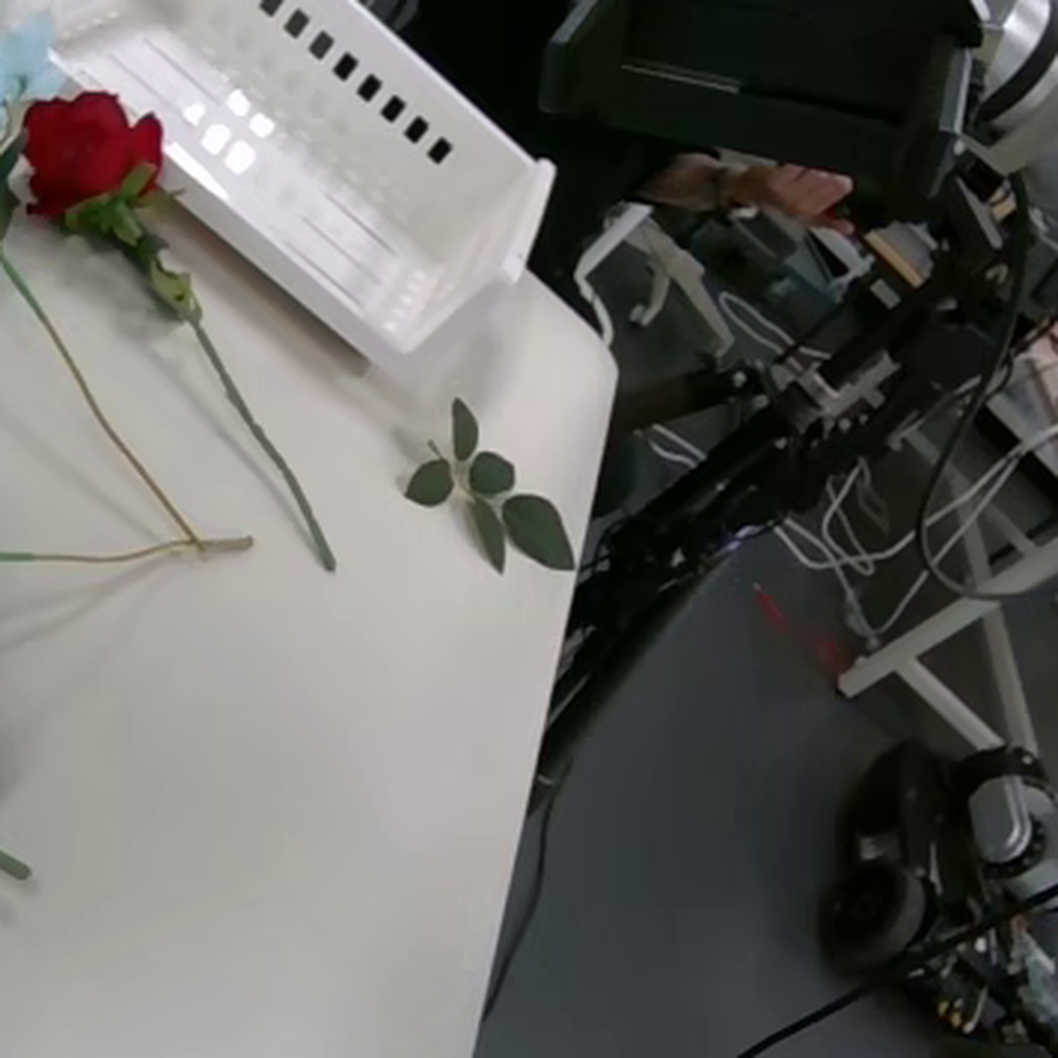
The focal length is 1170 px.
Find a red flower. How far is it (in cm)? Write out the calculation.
Position in the image: (66, 153)
Edge pixels: (28, 160), (161, 146)
Size in pixels = √((161 − 28)² + (160 − 146)²) = 134 px
Physical size ≈ 7.6 cm
Distance from the camera = focal length × physical size / size in pixels = 1170 × 7.6 / 134 = 66.4 cm
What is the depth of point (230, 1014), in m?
0.443
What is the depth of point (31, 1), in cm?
72.0
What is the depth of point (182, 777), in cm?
49.7
